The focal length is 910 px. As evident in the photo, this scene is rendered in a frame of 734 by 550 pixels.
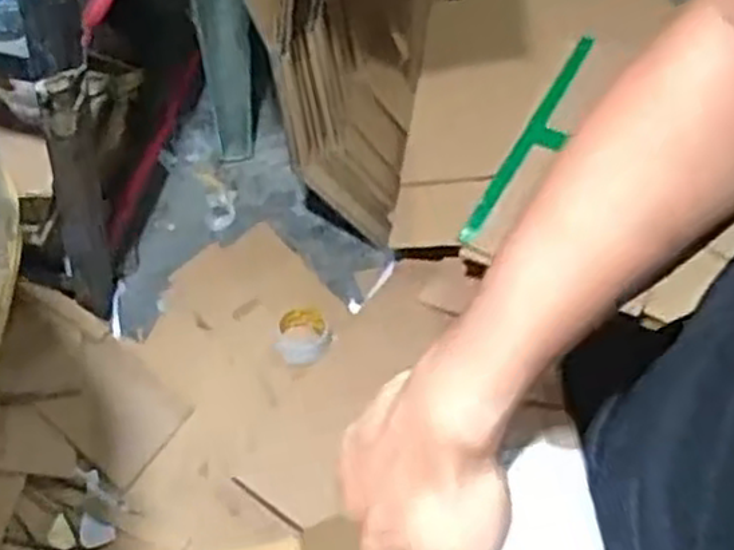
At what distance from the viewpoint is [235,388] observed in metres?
1.53

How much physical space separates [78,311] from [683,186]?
123.9 cm

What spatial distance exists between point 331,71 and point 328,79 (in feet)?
0.07

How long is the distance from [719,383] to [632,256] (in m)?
0.09

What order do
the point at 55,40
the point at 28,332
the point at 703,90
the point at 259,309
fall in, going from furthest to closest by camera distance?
1. the point at 259,309
2. the point at 28,332
3. the point at 55,40
4. the point at 703,90

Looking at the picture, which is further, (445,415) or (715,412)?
(445,415)

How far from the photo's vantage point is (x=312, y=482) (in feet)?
4.78

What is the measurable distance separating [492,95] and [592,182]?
1.54m

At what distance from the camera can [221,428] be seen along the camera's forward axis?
1476 mm

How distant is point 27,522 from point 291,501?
1.352ft

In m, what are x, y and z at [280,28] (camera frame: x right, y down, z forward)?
(-0.121, -0.337, 1.230)

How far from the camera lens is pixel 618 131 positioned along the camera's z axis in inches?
17.54

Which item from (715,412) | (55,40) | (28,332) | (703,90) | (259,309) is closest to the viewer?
(715,412)

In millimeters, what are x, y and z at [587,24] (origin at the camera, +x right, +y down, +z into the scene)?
(474, -562, 2129)

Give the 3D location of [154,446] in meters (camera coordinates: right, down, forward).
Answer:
(-0.351, 0.281, 1.469)

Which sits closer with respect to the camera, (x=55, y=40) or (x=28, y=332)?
(x=55, y=40)

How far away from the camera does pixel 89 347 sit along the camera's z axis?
1491mm

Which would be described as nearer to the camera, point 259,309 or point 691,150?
point 691,150

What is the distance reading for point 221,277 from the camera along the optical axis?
1606mm

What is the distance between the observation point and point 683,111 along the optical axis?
430 mm

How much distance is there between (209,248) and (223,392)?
263mm

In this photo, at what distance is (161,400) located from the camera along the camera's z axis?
1503 millimetres

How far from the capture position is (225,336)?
5.130 feet
